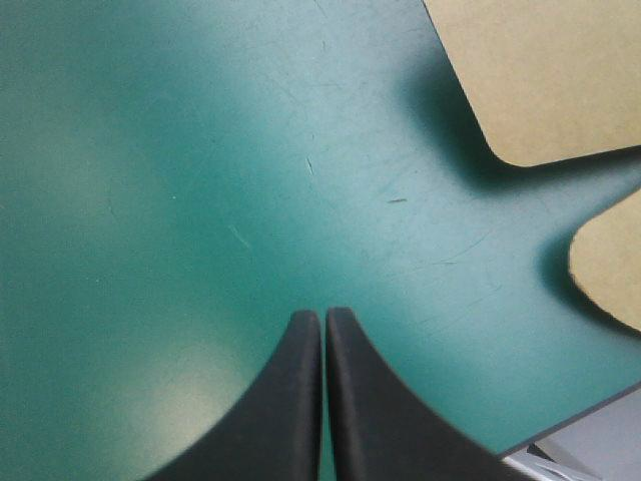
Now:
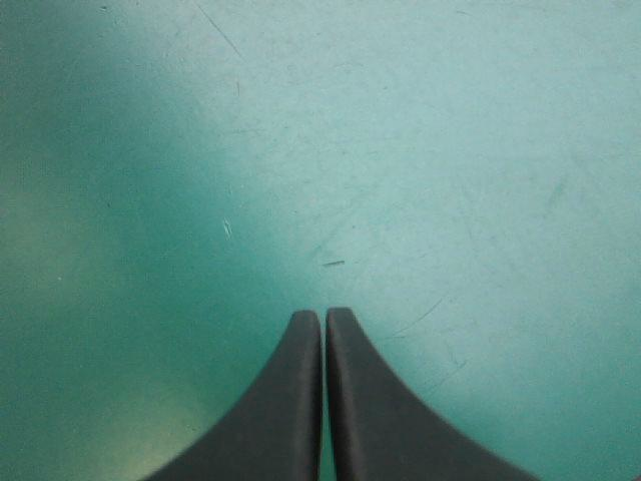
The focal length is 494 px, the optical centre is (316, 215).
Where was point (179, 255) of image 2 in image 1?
[270, 185]
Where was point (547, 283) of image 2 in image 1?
[578, 227]
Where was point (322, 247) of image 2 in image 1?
[388, 186]
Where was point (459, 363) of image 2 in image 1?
[496, 286]
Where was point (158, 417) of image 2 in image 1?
[252, 310]
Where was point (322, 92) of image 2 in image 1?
[396, 53]
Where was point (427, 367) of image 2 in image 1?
[469, 288]
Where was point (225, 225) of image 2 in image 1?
[309, 164]
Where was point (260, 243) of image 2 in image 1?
[337, 180]
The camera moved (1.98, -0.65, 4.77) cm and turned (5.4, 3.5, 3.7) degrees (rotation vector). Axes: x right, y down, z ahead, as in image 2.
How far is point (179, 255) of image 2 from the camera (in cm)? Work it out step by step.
Same point in image 1: (270, 185)
Lens distortion: small
Corrected for the turn = (270, 185) rotated by (-5.4, -3.5, -3.7) degrees = (239, 236)
Parallax in x = 239 - 179 = 60 px
Pixels from centre = 239 - 316 = -77 px
Depth = (focal length * move right - pixels from centre * move ahead) / parallax = (494 * 1.98 - (-77) * 4.77) / 60 = (978.12 - (-367.29)) / 60 = 1345.41 / 60 = 22.4 cm
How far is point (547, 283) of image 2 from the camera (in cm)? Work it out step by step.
Same point in image 1: (578, 227)
Lens distortion: small
Corrected for the turn = (578, 227) rotated by (-5.4, -3.5, -3.7) degrees = (543, 257)
Parallax in y = 257 - 283 = -26 px
Pixels from centre = 257 - 215 = 42 px
Depth = (focal length * move down - pixels from centre * move ahead) / parallax = (494 * (-0.65) - 42 * 4.77) / (-26) = (-321.1 - 200.34) / (-26) = -521.44 / (-26) = 20.1 cm
